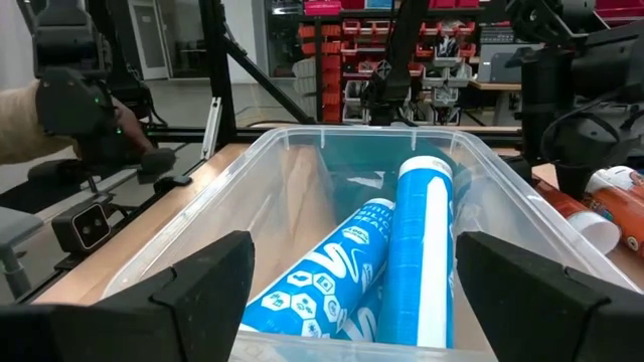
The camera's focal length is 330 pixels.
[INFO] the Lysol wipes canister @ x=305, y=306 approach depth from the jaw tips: 3.5 centimeters.
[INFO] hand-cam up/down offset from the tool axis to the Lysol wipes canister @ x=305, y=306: Down: 5.9 centimeters.
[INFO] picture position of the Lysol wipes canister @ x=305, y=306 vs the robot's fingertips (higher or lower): Lower.
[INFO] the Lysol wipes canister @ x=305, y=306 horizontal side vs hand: Left.
